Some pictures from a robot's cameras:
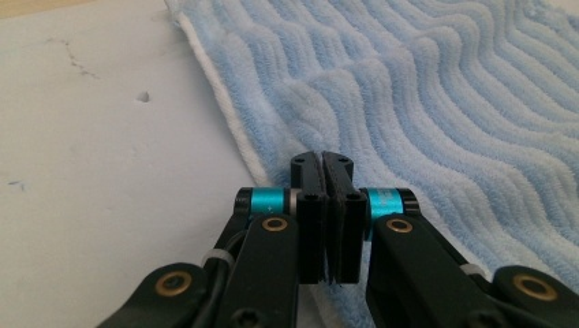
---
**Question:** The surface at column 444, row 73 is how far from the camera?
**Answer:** 162 millimeters.

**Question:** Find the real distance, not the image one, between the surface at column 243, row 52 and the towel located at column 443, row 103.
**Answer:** 102 millimeters.

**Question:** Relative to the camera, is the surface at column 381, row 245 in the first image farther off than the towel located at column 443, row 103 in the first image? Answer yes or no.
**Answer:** No.

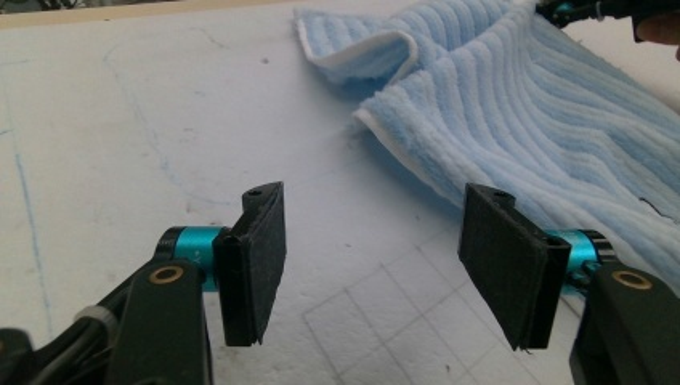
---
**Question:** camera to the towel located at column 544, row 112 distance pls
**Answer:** 225 millimeters.

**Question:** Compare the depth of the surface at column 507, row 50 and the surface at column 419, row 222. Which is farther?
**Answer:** The surface at column 507, row 50.

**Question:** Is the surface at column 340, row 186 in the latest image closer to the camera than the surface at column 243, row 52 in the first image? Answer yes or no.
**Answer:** No.

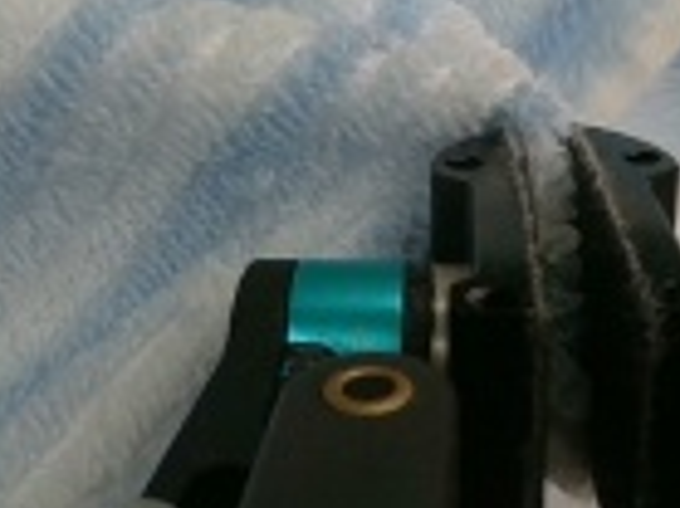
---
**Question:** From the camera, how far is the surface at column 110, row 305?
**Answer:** 101 millimeters.

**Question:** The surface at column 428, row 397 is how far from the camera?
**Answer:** 66 millimeters.

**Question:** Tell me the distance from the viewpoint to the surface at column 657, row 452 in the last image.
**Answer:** 77 millimeters.

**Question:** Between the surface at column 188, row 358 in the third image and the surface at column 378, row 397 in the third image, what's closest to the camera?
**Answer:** The surface at column 378, row 397 in the third image.

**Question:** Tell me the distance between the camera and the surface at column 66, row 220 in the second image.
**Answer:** 140 millimeters.

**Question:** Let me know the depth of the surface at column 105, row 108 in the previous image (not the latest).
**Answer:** 189 millimeters.

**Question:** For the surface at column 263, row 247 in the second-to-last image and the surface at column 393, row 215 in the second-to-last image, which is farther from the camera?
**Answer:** The surface at column 393, row 215 in the second-to-last image.

